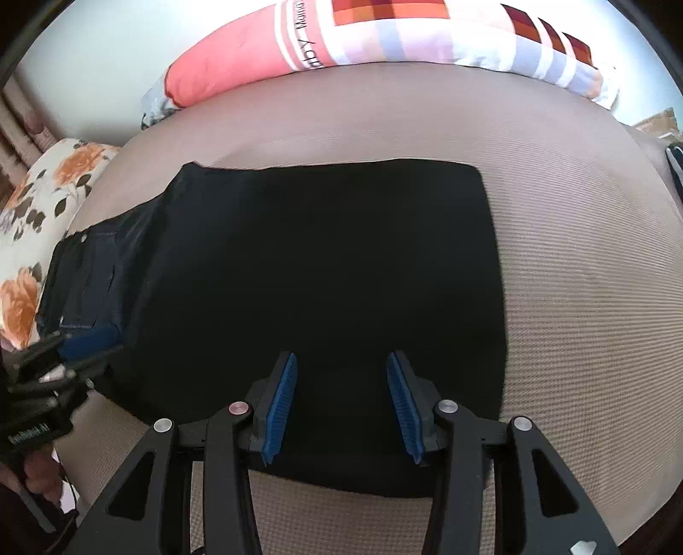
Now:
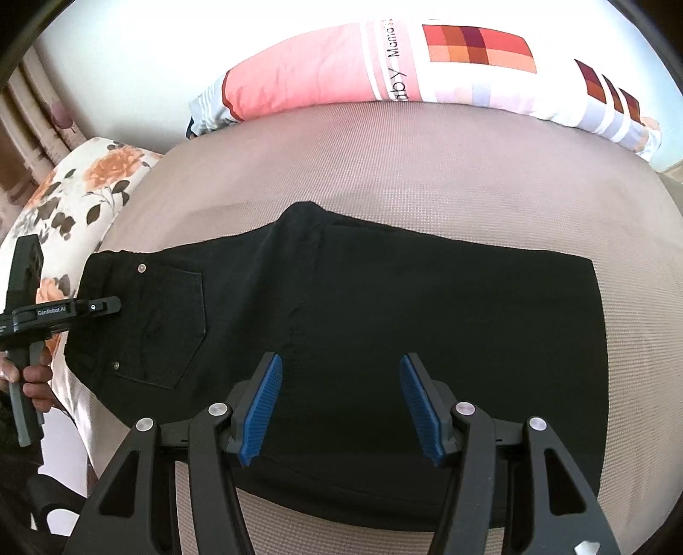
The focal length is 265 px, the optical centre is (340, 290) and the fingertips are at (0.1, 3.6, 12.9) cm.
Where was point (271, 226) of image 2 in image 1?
[166, 189]
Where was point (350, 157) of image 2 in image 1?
[250, 122]
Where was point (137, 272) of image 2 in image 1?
[80, 243]
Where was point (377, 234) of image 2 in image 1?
[232, 177]
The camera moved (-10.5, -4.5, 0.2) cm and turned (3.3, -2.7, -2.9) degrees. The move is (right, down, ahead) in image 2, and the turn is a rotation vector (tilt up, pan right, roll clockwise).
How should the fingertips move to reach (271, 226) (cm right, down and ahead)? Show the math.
Same point in image 1: (166, 189)
Lens distortion: too large to triangulate
Depth by eye ≈ 23.4 cm
Right of the camera ≈ -6.4 cm
Down from the camera ≈ -6.0 cm
Offset = (right, down, depth) - fingertips = (-6.4, -6.0, 23.4) - (0.1, 3.6, 12.9) = (-6.5, -9.6, 10.5) cm
Between the fingers? no
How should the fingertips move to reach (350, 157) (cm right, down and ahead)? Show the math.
Same point in image 1: (250, 122)
Lens distortion: too large to triangulate
Depth by eye ≈ 29.1 cm
Right of the camera ≈ 1.2 cm
Down from the camera ≈ -16.1 cm
Offset = (right, down, depth) - fingertips = (1.2, -16.1, 29.1) - (0.1, 3.6, 12.9) = (1.1, -19.7, 16.2) cm
Between the fingers? no
